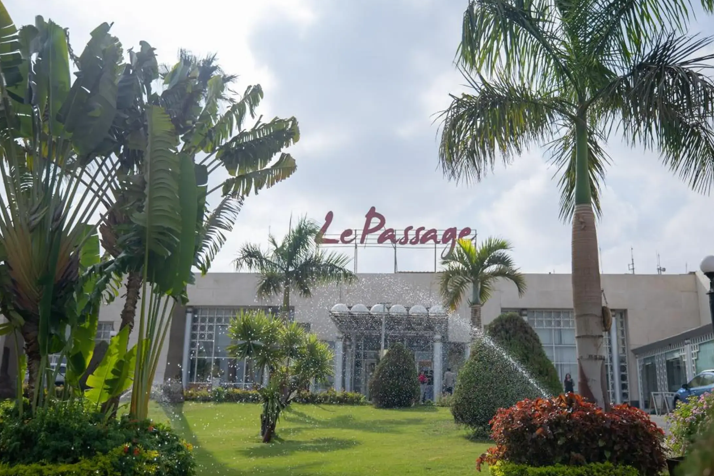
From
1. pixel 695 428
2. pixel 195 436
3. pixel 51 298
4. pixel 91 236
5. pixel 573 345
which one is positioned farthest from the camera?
pixel 573 345

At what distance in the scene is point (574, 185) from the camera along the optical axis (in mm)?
10297

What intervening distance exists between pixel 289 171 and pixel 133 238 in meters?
3.95

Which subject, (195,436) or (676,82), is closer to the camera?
(676,82)

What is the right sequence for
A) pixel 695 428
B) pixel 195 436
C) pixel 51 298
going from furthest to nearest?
pixel 195 436 → pixel 51 298 → pixel 695 428

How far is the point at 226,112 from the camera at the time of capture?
1328cm

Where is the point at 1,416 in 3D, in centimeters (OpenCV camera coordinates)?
(-515, 259, 980)

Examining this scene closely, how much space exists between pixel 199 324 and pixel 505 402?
2608cm

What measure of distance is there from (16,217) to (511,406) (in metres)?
10.8

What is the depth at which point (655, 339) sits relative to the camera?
1307 inches

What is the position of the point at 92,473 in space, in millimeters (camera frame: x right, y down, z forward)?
(-3381, 3012, 8640)

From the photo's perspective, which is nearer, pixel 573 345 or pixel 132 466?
pixel 132 466

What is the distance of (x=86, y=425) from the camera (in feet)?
30.1

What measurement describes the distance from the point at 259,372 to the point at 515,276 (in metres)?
13.6

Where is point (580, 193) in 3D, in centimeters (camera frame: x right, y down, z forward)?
(289, -57, 869)

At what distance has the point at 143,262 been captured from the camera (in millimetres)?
10512

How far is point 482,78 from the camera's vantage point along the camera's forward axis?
9775 mm

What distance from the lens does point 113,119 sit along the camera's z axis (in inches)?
443

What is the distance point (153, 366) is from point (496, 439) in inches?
219

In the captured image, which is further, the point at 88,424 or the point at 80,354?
the point at 80,354

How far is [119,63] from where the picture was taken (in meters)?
11.4

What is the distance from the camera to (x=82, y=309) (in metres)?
10.3

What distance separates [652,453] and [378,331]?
2579 cm
